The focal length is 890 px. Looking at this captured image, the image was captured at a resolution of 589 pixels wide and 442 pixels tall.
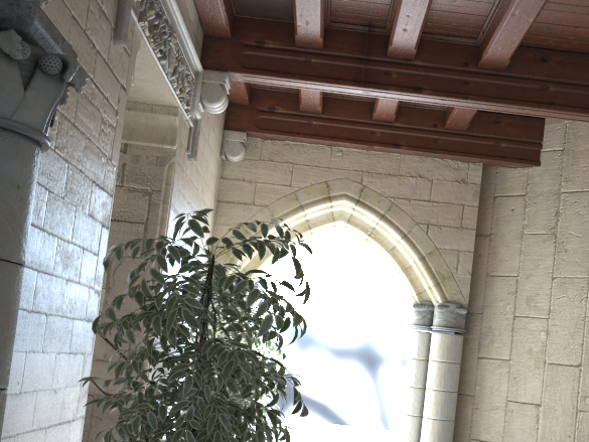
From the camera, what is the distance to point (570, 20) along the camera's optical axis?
209 inches

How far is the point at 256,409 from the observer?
9.36 ft

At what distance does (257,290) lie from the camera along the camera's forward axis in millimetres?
2708

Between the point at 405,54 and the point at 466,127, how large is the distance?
5.23 ft

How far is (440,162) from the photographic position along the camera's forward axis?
734 cm

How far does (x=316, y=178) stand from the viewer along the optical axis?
7345 mm

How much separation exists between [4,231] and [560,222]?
592cm

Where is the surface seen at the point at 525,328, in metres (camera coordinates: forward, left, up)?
(6.97, -1.83, -0.85)

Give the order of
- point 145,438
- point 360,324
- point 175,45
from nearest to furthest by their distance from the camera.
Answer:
point 145,438, point 175,45, point 360,324

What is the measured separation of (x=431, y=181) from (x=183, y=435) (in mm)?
4966

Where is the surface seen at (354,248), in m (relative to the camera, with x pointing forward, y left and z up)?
(9.13, -0.62, -0.28)

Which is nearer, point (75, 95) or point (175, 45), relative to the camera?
point (75, 95)

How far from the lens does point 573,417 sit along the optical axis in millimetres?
6512

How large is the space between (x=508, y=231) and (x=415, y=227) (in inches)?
30.5

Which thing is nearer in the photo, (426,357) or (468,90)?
(468,90)

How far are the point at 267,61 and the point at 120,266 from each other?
1.64m

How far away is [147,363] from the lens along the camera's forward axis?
5.13 metres

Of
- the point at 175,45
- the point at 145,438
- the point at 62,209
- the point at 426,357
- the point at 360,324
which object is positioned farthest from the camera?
the point at 360,324

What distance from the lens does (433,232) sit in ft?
23.8

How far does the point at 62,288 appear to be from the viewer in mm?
3308

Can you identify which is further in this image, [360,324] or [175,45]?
[360,324]

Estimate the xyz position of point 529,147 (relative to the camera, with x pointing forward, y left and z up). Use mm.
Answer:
(7201, -1893, 591)

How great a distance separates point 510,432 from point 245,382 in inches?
184
